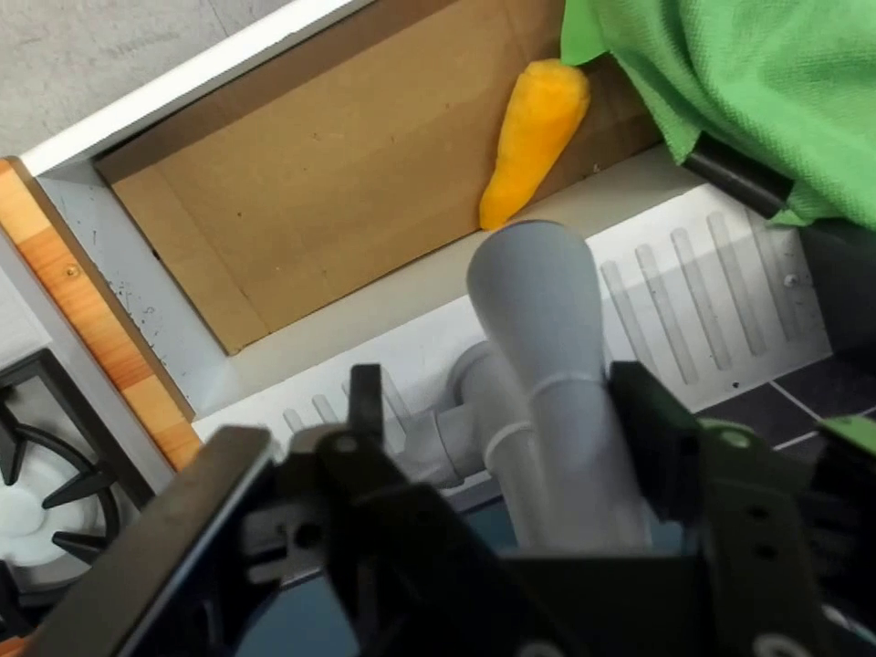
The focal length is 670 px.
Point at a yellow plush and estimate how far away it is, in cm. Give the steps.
Pixel: (535, 137)
Edges: (498, 136), (558, 160)
Size in pixels = √((558 − 498)² + (160 − 136)²) = 65 px
Physical size ≈ 3.7 cm
Depth = focal length × physical size ÷ size in pixels = 670 × 3.7 ÷ 65 = 38.1 cm
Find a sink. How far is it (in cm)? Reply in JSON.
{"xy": [316, 182], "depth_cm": 41.0}
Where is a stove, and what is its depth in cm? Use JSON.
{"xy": [5, 511], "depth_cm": 35.1}
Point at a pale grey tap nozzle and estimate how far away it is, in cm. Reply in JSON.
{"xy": [538, 300], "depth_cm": 17.7}
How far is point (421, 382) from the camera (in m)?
0.35
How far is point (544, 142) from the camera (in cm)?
38.2
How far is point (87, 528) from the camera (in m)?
0.35
